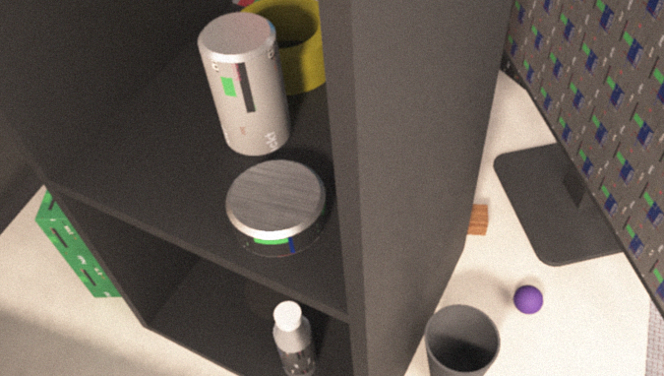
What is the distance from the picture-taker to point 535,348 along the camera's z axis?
31.11 inches

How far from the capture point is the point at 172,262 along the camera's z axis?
0.83 m

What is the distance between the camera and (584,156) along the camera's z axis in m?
0.84

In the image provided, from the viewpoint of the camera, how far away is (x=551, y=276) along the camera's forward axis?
2.807ft

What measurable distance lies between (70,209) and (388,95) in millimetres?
426

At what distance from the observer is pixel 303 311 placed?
83.0 cm

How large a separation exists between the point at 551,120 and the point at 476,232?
0.21 meters

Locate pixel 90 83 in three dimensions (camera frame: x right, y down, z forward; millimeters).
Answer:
(-232, -101, 594)

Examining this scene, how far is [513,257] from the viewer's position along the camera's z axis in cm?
87.9

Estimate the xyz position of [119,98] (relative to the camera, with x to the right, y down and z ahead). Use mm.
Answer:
(-219, -92, 636)

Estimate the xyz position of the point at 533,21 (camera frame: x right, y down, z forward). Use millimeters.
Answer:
(306, -253, 914)

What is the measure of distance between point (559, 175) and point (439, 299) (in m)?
0.30

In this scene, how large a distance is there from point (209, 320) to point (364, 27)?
64.3 centimetres

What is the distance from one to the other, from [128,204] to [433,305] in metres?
0.42

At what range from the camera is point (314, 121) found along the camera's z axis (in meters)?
0.62

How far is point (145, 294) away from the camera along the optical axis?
0.80 meters

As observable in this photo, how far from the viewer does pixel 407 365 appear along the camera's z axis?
773 millimetres
